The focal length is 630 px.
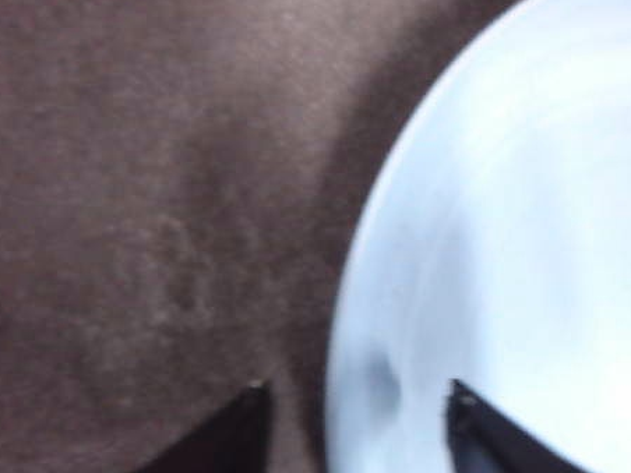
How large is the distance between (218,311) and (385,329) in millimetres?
36

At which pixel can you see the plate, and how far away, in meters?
[571,260], 0.156 meters

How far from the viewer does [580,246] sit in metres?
0.157

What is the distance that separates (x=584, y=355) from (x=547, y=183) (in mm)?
45

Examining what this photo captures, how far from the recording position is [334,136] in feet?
0.484

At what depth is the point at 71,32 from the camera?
0.443 ft

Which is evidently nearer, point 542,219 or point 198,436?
point 198,436

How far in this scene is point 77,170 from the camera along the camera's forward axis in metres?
0.133

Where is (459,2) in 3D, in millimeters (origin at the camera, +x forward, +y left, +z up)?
(159, -36, 58)

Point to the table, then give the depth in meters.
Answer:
(81,203), 0.132 meters

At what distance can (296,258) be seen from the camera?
0.467 feet

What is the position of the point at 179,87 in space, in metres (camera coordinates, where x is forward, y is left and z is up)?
(0.140, 0.029, 0.032)

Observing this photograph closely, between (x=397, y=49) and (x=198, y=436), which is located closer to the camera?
(x=198, y=436)

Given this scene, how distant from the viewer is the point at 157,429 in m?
0.131

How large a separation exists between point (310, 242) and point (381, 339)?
27 mm

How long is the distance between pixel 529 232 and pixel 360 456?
68 mm

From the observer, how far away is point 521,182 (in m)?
0.153

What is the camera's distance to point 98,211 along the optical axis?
133mm

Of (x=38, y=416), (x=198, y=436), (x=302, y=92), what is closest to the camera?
(x=198, y=436)
